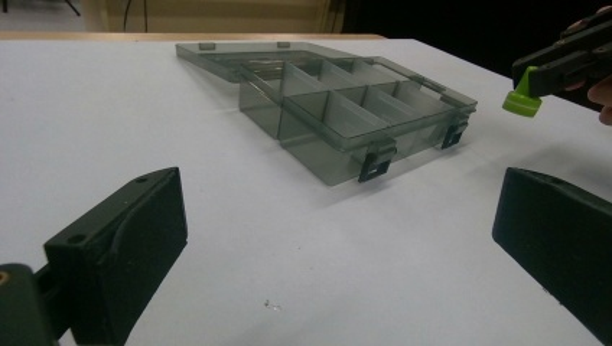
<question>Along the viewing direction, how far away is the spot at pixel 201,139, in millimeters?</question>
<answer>240 mm</answer>
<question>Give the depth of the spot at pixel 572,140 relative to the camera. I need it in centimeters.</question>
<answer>40.1 cm</answer>
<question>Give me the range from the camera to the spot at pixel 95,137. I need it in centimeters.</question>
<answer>21.6 cm</answer>
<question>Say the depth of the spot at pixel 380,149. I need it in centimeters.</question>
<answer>21.6 cm</answer>
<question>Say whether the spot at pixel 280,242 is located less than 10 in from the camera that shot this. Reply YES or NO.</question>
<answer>YES</answer>
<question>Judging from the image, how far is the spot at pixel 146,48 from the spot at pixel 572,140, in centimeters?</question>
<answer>54.2 cm</answer>
